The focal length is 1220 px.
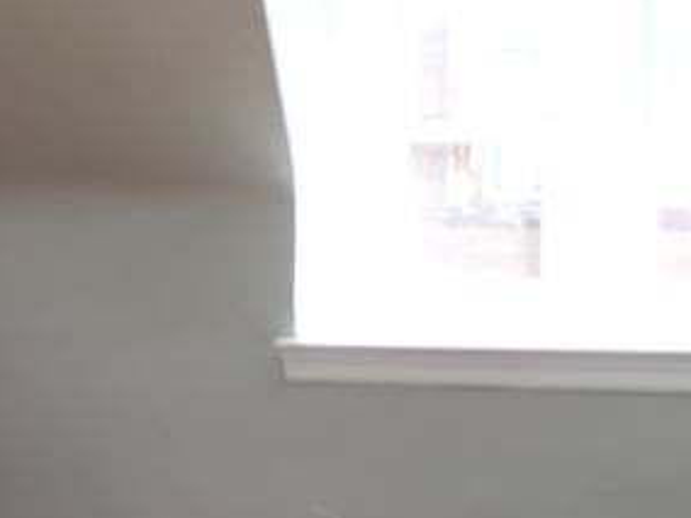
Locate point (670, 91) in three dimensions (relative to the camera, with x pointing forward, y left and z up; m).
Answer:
(3.00, -0.76, 0.39)

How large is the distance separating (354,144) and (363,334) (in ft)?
1.60

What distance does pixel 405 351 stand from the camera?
2694 mm

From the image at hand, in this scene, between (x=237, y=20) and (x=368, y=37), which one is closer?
(x=237, y=20)

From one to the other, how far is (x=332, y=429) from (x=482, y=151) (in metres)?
0.78

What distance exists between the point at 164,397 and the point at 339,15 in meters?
1.01

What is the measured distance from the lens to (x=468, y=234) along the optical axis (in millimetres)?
3024

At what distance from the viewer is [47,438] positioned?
2.87 m

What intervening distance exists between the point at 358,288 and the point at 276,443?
18.1 inches

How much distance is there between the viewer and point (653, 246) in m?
3.01

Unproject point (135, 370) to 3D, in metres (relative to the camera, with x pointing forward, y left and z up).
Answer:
(2.83, 0.49, -0.26)

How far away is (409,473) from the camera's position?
274 centimetres

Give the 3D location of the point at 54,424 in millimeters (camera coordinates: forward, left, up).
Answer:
(2867, 697, -398)

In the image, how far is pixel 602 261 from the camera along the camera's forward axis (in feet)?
9.85

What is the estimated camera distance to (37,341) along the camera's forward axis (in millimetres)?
2864

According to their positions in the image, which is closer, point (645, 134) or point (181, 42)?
point (181, 42)

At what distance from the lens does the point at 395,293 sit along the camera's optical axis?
3013 millimetres

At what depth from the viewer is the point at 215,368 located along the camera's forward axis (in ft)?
9.19

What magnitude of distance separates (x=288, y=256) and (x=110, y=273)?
1.40 feet

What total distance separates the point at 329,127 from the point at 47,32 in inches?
30.5
